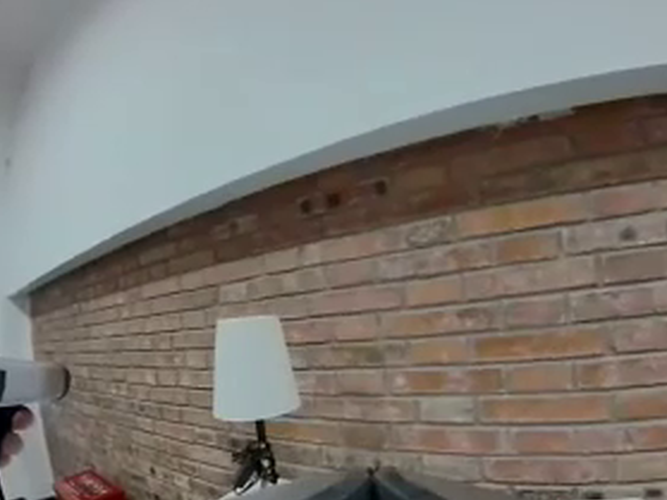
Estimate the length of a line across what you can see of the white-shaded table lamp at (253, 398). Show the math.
Actual span ≈ 14.4 cm
Edge pixels: (214, 409), (296, 388)
Apparent span = √((296 − 214)² + (409 − 388)²) = 85 px
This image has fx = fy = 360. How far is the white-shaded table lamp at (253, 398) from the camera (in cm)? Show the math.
Depth = focal length × actual span / apparent span = 360 × 14.4 / 85 = 61.0 cm
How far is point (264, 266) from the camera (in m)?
0.87
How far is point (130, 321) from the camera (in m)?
1.15
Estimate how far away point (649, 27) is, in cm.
38.8
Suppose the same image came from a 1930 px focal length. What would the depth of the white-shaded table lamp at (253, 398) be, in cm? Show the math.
Depth = focal length × actual span / apparent span = 1930 × 14.4 / 85 = 327.0 cm
